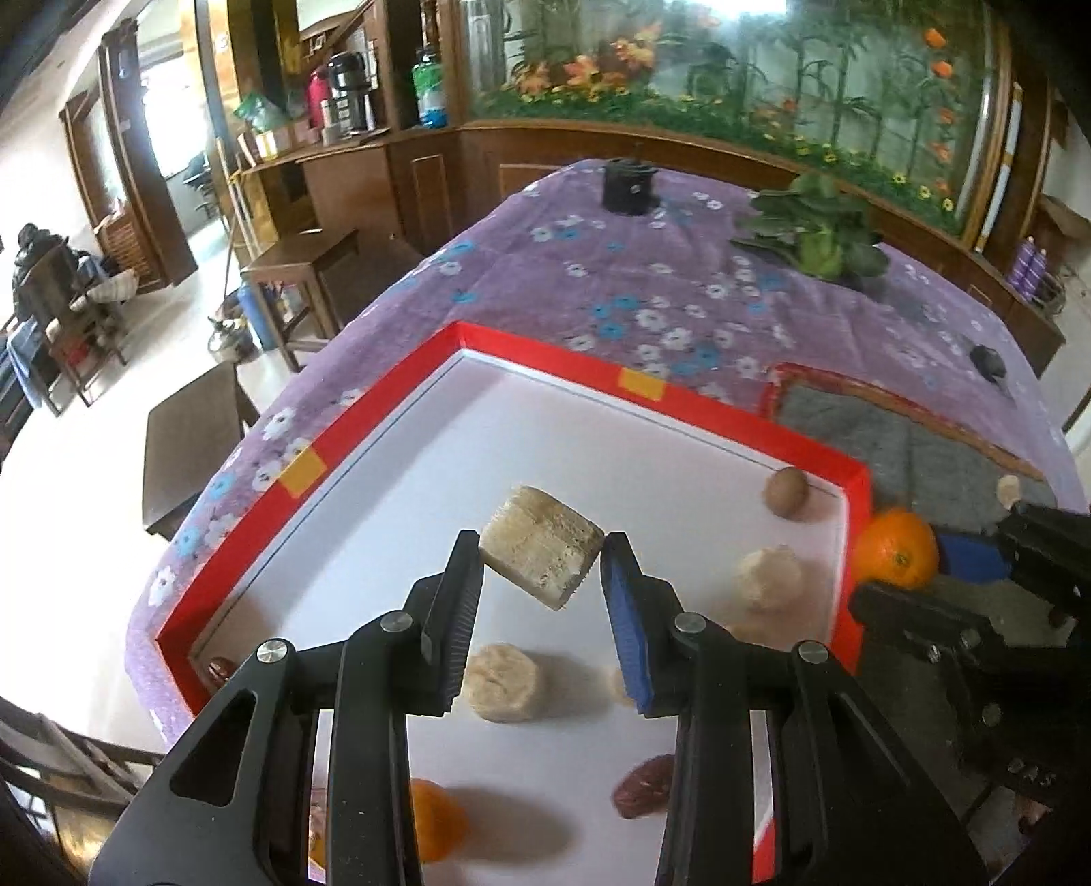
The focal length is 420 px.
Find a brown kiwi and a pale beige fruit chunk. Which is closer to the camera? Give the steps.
Brown kiwi: pixel (785, 491), depth: about 17.4 cm
Pale beige fruit chunk: pixel (541, 556), depth: about 10.4 cm
Compare the depths: 10.4 < 17.4
Answer: pale beige fruit chunk
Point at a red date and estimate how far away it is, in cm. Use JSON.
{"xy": [645, 794], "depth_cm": 9.9}
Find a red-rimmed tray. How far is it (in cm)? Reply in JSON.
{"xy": [545, 351], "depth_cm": 23.6}
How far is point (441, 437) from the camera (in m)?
0.22
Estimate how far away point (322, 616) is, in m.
0.16
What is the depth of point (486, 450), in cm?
21.6
